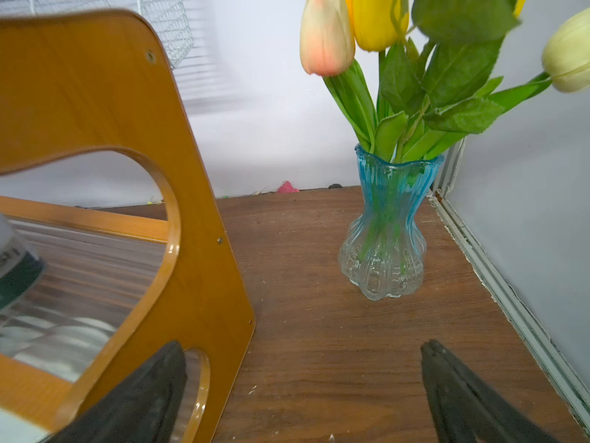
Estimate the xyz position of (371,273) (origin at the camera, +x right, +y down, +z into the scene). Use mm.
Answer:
(98, 61, 318)

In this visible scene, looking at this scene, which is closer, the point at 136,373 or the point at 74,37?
the point at 136,373

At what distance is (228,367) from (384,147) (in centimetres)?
25.3

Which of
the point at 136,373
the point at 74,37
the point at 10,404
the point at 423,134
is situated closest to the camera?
the point at 136,373

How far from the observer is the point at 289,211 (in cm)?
49.1

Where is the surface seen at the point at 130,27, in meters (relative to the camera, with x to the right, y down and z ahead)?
(-0.079, -0.087, 0.118)

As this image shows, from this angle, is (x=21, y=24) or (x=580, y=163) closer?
(x=21, y=24)

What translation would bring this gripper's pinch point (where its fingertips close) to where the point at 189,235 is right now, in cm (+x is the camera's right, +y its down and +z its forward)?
(-7.9, -3.9, 8.5)

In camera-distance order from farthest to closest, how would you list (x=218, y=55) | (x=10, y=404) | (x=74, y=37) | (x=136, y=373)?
(x=218, y=55)
(x=10, y=404)
(x=74, y=37)
(x=136, y=373)

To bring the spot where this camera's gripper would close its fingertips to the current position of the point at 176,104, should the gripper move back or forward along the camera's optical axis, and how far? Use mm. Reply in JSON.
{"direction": "forward", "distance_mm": 55}

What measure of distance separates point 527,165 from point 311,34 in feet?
1.20

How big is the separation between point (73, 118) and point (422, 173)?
0.795 ft

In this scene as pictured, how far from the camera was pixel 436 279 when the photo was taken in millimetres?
353

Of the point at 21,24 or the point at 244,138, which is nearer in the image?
the point at 21,24

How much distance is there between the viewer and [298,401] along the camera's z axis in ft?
0.87

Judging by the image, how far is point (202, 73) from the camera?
419 millimetres

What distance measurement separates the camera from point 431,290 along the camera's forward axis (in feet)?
1.12

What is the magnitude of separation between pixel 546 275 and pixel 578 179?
122 millimetres

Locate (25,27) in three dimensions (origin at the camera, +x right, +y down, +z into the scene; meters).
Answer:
(-0.094, -0.063, 0.087)

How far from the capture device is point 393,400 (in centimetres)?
25.8

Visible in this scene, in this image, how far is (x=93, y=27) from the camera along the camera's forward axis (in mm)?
105

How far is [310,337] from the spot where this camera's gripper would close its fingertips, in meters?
0.23

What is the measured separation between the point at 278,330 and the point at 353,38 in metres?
0.30

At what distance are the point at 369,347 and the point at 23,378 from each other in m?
0.29

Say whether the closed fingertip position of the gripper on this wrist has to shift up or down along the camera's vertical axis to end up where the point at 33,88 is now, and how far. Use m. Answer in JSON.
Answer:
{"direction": "up", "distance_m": 0.093}

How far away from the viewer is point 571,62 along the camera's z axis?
134 mm

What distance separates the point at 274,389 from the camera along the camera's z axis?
0.903 feet
